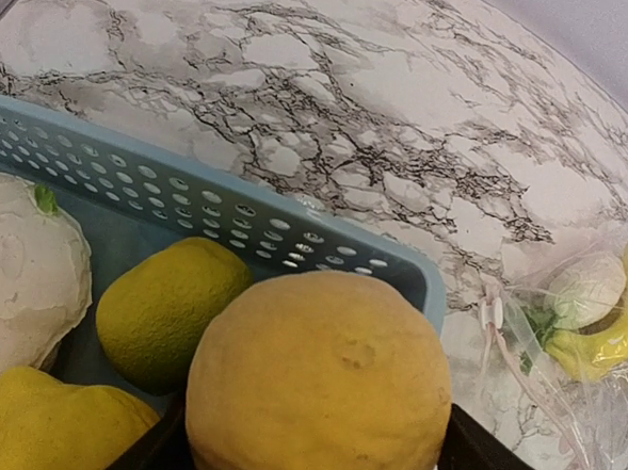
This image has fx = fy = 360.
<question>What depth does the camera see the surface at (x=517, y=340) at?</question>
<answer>approx. 9.7 in</answer>
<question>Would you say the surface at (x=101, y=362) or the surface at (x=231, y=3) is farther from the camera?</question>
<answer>the surface at (x=231, y=3)</answer>
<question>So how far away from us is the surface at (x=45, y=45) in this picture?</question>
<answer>approx. 8.1 in</answer>
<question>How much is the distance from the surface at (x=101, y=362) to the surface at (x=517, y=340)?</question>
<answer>approx. 11.4 in</answer>
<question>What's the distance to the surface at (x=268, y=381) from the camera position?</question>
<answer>approx. 2.8 in</answer>
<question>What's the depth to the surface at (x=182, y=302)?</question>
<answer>approx. 4.9 in</answer>
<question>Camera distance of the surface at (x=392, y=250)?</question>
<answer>approx. 5.5 in</answer>
